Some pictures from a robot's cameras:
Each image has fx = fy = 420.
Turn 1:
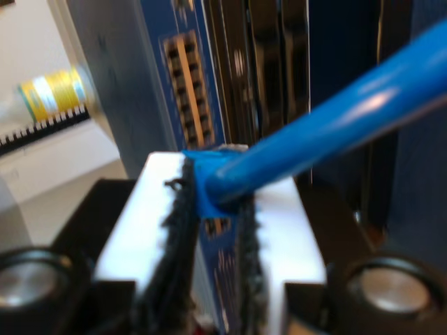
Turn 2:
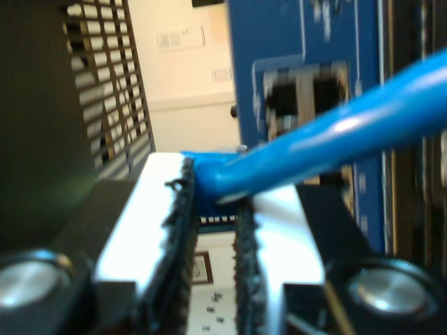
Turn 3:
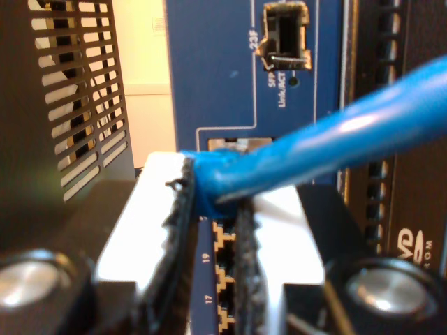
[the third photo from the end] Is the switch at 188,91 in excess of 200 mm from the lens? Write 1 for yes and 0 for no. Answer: 1
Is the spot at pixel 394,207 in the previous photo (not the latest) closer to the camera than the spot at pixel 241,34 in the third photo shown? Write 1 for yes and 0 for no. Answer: 0
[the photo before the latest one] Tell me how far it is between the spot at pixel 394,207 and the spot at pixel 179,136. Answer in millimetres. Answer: 2071
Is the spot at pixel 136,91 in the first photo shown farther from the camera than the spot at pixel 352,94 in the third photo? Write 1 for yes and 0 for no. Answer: 1
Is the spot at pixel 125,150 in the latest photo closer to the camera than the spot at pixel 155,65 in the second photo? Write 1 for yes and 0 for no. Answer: 1
